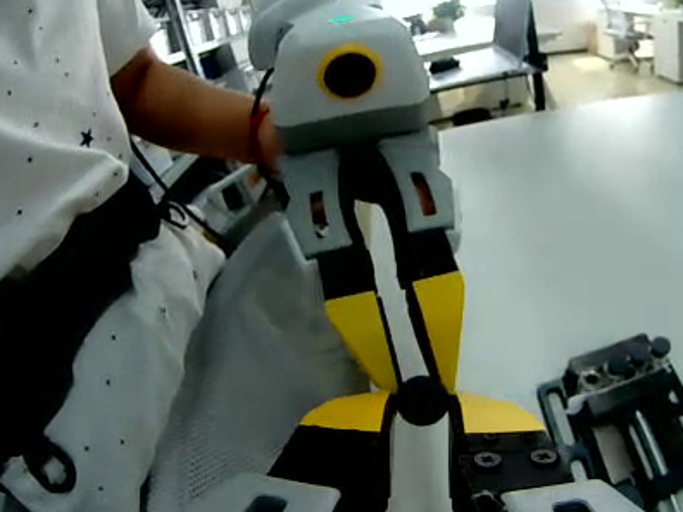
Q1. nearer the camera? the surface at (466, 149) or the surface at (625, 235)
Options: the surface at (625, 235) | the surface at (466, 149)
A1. the surface at (625, 235)

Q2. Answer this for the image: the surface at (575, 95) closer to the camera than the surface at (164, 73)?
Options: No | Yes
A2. No

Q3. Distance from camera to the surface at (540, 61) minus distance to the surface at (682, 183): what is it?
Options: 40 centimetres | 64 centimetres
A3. 40 centimetres

